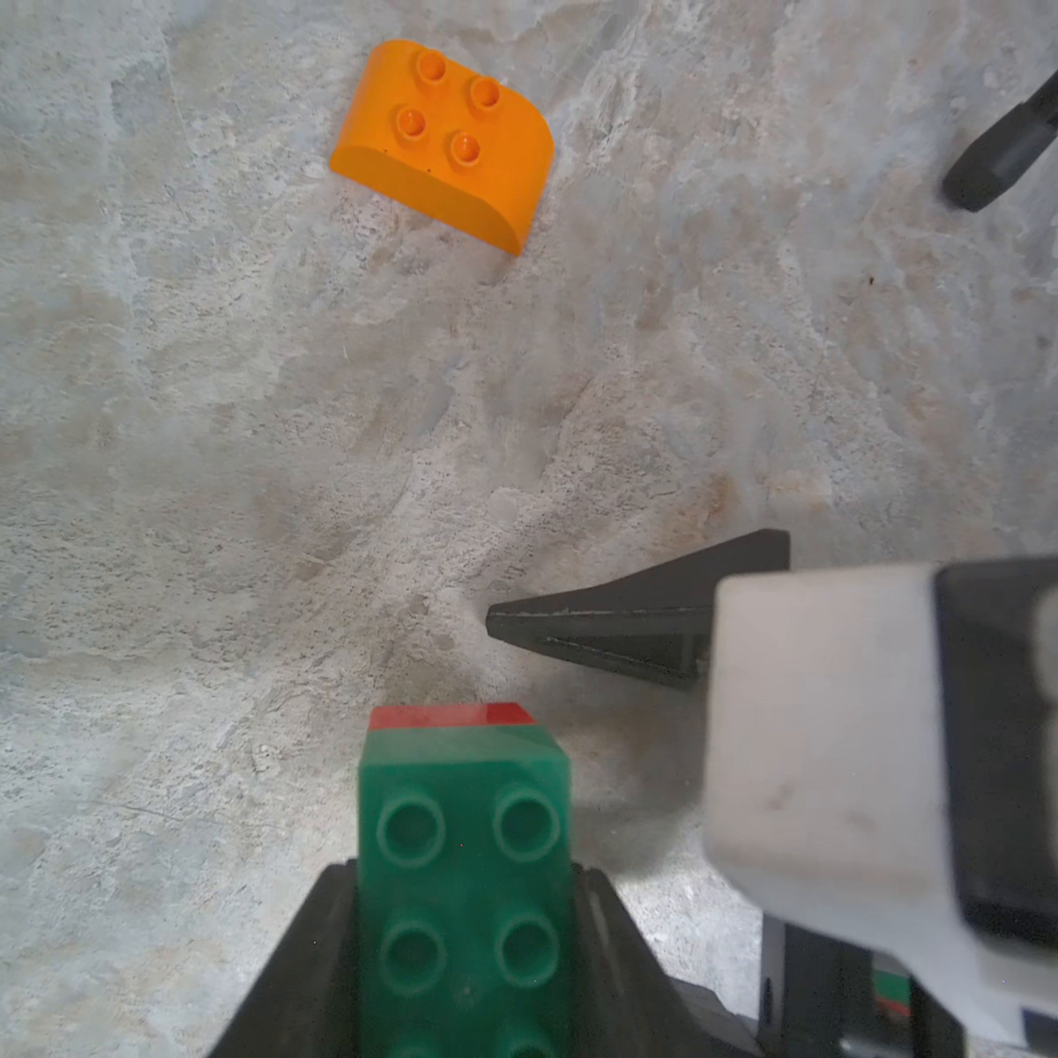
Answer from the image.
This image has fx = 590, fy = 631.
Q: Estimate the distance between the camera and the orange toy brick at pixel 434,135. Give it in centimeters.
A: 15.7 cm
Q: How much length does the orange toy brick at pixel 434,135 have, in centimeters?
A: 5.5 cm
